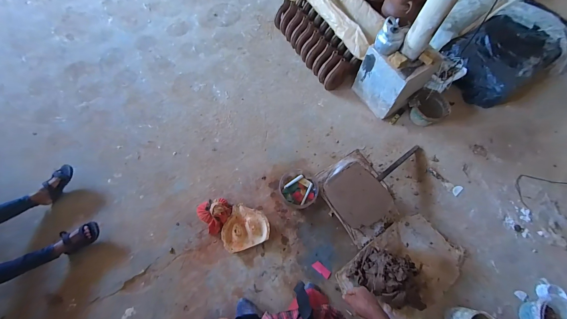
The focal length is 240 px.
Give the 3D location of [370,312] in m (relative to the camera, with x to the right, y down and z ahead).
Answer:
(0.211, 0.370, 0.578)

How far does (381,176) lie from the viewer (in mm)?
1450

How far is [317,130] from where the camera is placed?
1727 millimetres

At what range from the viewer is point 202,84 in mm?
1810

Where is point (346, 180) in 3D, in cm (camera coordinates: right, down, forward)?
(34.6, 11.3, 131.9)

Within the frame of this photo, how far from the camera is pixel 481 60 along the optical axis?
1.761 meters

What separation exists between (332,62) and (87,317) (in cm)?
207.0

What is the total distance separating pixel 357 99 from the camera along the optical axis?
1809mm

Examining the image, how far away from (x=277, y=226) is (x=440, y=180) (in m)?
1.100

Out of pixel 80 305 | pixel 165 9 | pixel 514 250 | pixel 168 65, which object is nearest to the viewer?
pixel 80 305

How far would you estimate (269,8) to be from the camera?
2104 millimetres

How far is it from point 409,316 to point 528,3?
2.461 meters

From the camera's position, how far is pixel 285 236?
4.655 feet

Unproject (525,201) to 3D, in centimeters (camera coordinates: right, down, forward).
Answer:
(154.9, 26.7, 153.3)

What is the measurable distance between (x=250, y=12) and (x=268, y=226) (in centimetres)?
180.9

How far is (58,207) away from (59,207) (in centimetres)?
1.2

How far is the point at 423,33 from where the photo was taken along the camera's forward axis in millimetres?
1292

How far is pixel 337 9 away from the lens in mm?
1758

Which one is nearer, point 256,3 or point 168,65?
point 168,65

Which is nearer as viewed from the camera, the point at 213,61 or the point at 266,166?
the point at 266,166

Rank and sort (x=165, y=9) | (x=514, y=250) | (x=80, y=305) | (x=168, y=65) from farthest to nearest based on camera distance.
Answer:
(x=165, y=9) → (x=168, y=65) → (x=514, y=250) → (x=80, y=305)

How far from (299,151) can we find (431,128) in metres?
0.952

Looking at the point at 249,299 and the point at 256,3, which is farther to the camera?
the point at 256,3
